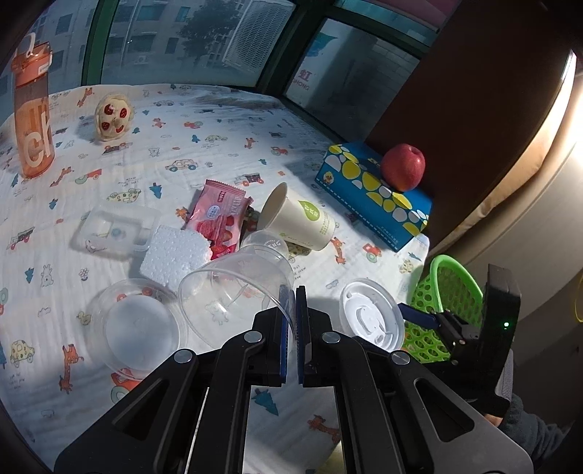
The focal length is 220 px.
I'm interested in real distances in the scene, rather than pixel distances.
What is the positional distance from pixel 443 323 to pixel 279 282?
203mm

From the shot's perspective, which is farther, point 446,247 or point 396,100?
point 446,247

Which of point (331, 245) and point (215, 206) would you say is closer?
point (215, 206)

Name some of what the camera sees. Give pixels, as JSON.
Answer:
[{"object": "clear cup", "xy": [233, 291]}, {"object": "clear round lid", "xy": [139, 328]}]

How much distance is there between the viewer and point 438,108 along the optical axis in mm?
356

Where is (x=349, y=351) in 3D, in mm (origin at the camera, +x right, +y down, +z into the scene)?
(20, 41, 71)

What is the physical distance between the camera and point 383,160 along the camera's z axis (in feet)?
1.176

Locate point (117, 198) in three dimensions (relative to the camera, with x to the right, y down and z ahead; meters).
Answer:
(-0.230, -0.049, 0.225)

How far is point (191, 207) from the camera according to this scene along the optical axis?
0.274 m

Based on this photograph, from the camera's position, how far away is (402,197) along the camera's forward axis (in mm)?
362

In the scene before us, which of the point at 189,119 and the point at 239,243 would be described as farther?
the point at 189,119

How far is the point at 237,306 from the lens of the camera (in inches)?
5.71

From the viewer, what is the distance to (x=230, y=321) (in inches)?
5.40

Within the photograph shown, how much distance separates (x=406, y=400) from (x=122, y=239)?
0.277 metres

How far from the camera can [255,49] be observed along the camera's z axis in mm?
548

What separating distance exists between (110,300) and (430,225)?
60.0 centimetres

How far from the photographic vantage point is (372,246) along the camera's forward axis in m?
0.372

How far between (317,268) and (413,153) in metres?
0.260
